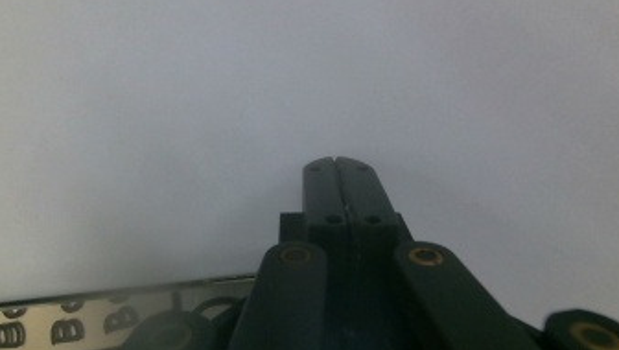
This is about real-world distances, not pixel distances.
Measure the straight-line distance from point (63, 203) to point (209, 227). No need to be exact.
4cm
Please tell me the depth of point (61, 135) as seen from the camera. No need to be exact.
12cm
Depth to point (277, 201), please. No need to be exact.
11cm
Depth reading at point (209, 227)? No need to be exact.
11cm
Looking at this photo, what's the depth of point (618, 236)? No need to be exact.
10cm
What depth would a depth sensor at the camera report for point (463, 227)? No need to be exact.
11cm
